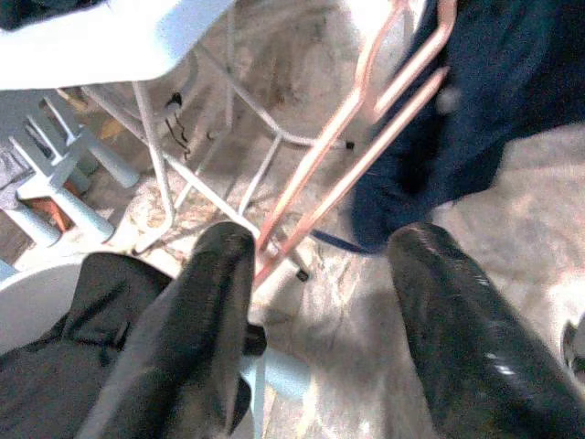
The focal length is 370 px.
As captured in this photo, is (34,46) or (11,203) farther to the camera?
(11,203)

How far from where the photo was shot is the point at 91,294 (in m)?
0.384

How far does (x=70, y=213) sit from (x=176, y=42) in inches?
40.76

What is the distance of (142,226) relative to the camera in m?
1.266

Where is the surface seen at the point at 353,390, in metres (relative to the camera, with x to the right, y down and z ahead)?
(0.124, 0.369, 0.794)

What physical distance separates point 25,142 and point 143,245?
0.429m

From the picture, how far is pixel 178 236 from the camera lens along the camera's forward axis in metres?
1.194

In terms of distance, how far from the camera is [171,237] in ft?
3.934

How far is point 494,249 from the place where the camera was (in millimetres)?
894

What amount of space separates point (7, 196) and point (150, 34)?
3.601ft

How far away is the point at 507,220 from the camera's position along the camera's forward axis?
36.84 inches

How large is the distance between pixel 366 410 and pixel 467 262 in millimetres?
802

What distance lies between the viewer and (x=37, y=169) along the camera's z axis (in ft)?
3.497

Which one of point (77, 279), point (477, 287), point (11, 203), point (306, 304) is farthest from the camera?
point (11, 203)

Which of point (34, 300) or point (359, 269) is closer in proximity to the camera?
point (34, 300)

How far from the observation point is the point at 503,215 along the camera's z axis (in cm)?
94.7

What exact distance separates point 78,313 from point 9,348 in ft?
0.386

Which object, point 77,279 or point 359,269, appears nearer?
point 77,279

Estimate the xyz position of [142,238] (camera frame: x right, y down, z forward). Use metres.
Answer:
(-0.513, 0.065, 1.231)

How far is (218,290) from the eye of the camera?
0.224ft

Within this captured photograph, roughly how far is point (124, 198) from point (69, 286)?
104.5 centimetres

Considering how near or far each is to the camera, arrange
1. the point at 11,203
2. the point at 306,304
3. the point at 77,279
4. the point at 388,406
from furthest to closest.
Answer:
the point at 11,203
the point at 306,304
the point at 388,406
the point at 77,279

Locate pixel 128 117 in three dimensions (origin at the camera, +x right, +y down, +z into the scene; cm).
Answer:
(-36.2, -21.9, 79.5)
